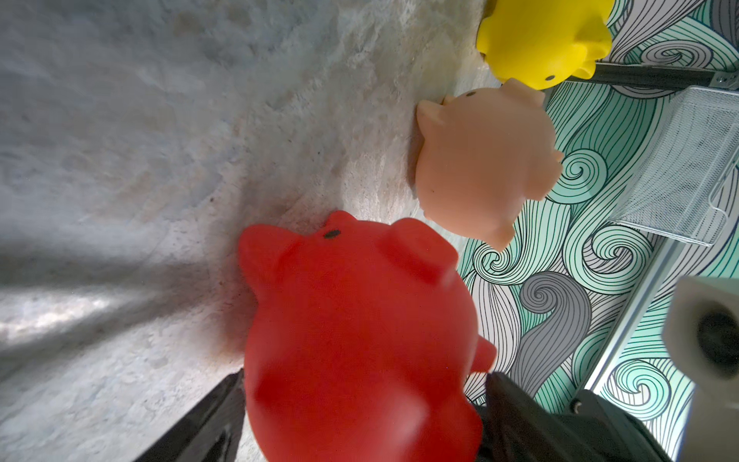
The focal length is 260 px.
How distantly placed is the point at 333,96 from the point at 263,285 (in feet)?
0.300

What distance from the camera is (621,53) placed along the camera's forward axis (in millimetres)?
596

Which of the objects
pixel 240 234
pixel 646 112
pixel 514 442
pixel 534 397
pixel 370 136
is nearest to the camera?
pixel 514 442

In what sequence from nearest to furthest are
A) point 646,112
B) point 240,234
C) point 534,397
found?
point 240,234, point 646,112, point 534,397

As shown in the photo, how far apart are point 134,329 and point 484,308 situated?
2.865ft

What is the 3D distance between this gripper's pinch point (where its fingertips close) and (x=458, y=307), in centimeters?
4.4

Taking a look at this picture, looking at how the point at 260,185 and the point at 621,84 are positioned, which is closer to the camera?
the point at 260,185

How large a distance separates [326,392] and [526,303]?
2.773 feet

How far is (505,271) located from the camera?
2.549ft

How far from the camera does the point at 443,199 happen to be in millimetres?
215

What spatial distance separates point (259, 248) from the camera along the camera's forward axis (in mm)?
108

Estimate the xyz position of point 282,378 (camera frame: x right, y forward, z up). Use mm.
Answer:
(-27, 86, -44)

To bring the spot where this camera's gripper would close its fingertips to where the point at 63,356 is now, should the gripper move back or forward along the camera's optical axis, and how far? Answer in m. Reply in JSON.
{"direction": "back", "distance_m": 0.019}

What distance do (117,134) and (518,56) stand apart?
1.022 ft

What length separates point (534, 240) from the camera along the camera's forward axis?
73.7cm

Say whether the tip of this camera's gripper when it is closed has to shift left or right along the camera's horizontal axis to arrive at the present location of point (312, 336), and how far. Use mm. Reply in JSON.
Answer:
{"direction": "left", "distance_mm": 17}

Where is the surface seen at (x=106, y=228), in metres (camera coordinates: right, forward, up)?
(-0.075, 0.075, 0.002)

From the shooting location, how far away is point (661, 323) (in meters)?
0.614

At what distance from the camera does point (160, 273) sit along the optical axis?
91 millimetres

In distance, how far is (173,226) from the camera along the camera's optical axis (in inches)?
3.52

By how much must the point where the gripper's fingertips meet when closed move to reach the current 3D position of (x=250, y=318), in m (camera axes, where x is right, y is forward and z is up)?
(-0.059, 0.039, 0.010)

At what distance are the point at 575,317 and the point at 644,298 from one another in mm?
145

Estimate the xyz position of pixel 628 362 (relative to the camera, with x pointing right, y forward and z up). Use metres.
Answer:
(0.667, 0.649, -0.298)

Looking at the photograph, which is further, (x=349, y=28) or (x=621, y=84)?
(x=621, y=84)

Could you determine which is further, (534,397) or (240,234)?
(534,397)

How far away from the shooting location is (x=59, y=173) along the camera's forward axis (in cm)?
6.4
